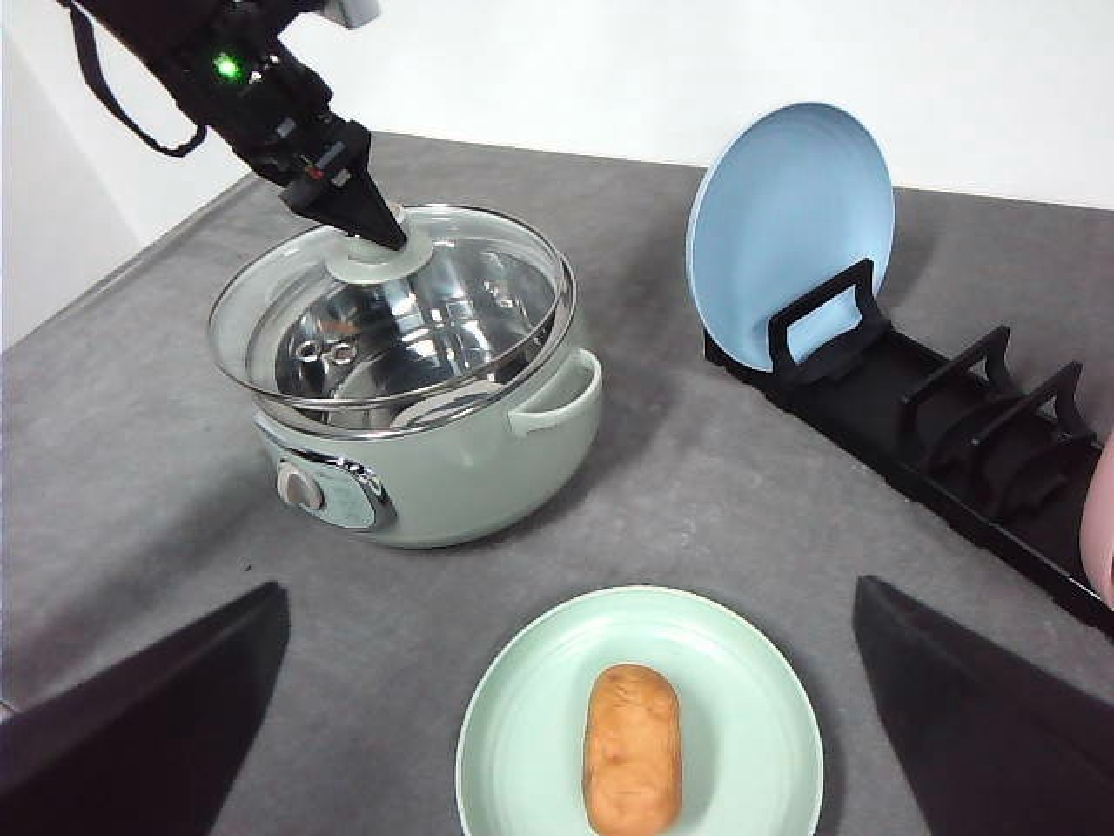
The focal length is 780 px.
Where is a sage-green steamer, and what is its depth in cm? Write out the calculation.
Location: (470, 478)
Edge pixels: (257, 427), (572, 329)
Apparent size = √((572 - 257)² + (427 - 329)²) = 330 px
Real size ≈ 22.0 cm
Distance = focal length × real size / apparent size = 780 × 22.0 / 330 = 52.0 cm
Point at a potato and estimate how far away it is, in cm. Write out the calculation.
Location: (630, 744)
Edge pixels: (583, 749), (681, 749)
Apparent size = 681 - 583 = 98 px
Real size ≈ 5.1 cm
Distance = focal length × real size / apparent size = 780 × 5.1 / 98 = 40.6 cm
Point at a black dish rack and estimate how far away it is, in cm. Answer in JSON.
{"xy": [940, 418], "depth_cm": 57.0}
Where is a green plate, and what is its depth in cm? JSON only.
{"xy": [521, 730], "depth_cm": 46.7}
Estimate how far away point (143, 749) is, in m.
0.08
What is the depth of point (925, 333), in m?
0.66
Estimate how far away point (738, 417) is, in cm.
62.6
